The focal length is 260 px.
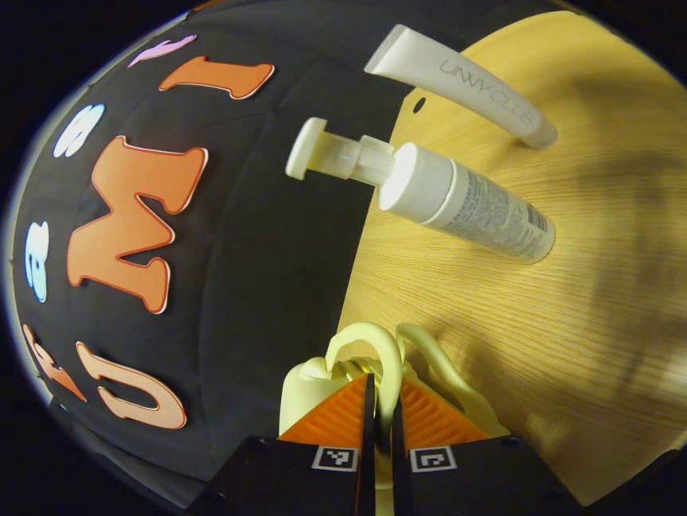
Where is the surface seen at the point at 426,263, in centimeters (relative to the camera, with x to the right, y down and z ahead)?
(11.3, 0.8, 33.6)

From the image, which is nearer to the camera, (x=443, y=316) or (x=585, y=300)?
(x=585, y=300)

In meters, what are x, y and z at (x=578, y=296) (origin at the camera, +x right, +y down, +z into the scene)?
(0.159, 0.027, 0.116)

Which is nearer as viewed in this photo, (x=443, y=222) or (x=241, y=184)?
(x=443, y=222)

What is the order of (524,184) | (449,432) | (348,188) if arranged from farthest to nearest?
(348,188), (524,184), (449,432)

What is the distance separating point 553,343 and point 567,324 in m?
0.020

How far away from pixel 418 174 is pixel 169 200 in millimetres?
553

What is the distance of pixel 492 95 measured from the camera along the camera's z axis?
4.97 inches

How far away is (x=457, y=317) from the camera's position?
242 mm

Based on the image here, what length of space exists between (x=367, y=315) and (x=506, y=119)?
1.448 feet

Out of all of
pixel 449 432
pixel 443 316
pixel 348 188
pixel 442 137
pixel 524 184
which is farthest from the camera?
pixel 348 188

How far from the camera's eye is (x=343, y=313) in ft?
2.034

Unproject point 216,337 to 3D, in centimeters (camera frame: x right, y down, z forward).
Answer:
(-30.4, 20.1, 51.6)

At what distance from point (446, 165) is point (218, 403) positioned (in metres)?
0.736

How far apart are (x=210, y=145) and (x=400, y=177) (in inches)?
22.35

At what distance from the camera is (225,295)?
52.4 centimetres

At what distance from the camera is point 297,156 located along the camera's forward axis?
0.112m

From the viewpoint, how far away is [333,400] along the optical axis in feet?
0.342

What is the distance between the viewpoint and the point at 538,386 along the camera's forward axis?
121 millimetres

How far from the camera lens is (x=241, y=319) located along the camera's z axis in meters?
0.540

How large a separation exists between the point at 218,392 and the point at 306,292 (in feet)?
1.278

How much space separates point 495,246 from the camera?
0.481ft

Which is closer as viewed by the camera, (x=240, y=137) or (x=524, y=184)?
(x=524, y=184)
